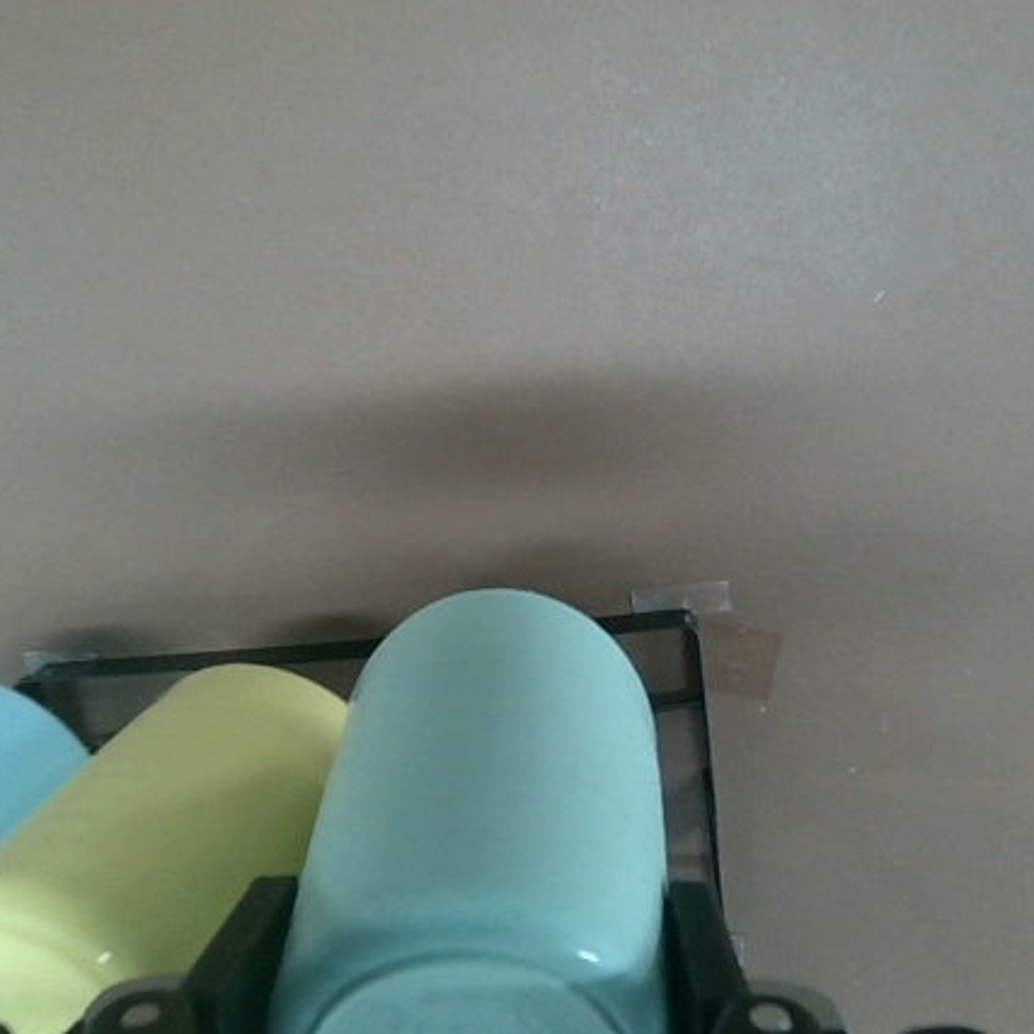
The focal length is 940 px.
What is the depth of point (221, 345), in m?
0.281
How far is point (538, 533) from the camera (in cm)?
29.1
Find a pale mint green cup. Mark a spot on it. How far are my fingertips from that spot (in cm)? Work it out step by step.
Where the fingertips would meet: at (489, 926), depth ≈ 16.4 cm
Pale mint green cup: at (466, 1015), depth ≈ 12.9 cm
Ahead = object depth − fingertip depth = 12.9 − 16.4 = -3.5 cm
Right of the fingertips ≈ -0.1 cm
Down from the fingertips ≈ 0.0 cm
Distance = √(ahead² + right² + down²) = √((-3.5)² + (-0.1)² + 0.0²) = 3.5 cm
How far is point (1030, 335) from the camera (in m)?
0.262
